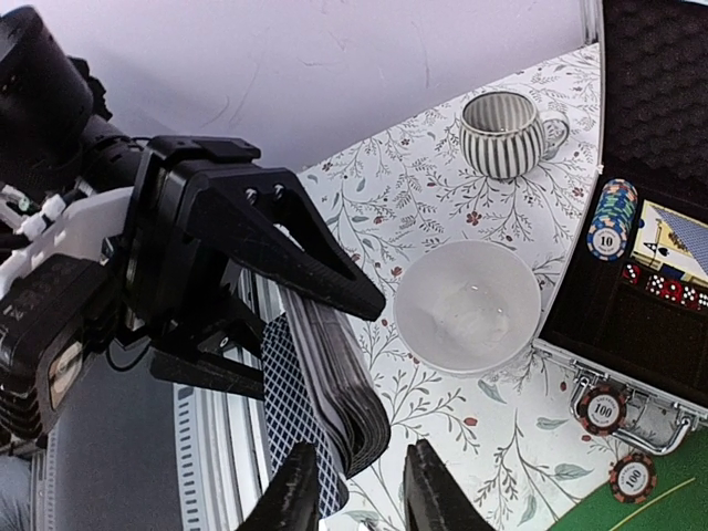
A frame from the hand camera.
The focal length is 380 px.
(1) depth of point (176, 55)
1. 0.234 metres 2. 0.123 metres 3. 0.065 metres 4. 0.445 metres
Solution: 4.
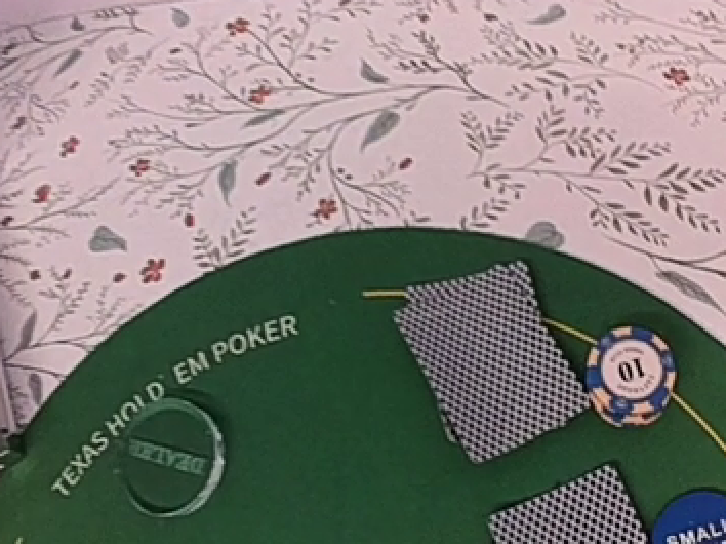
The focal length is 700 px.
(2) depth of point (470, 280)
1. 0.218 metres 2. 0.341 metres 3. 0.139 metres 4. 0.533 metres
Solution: 2.
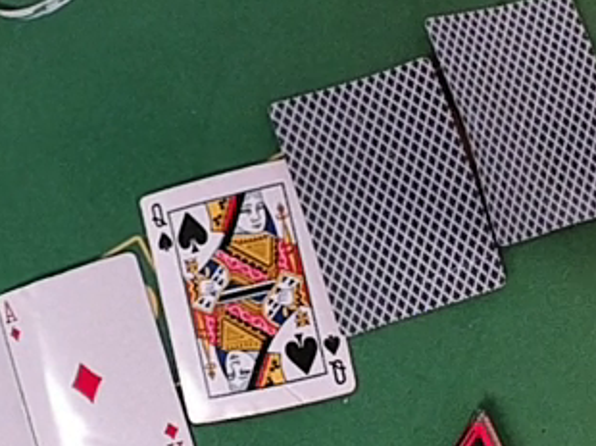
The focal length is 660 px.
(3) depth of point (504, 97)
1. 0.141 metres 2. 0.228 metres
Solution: 2.
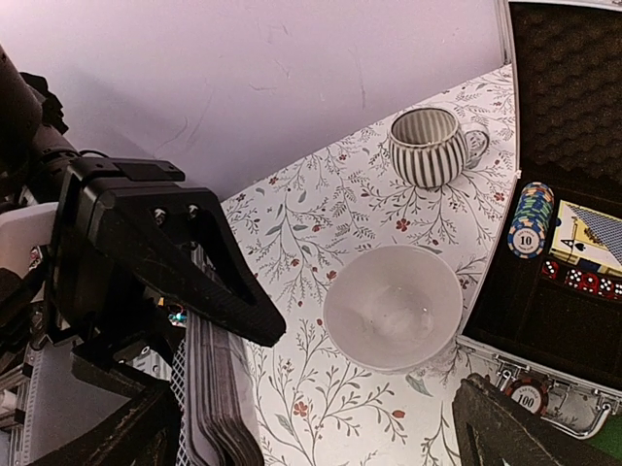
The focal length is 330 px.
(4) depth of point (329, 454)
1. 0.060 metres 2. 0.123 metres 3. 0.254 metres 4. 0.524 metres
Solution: 3.
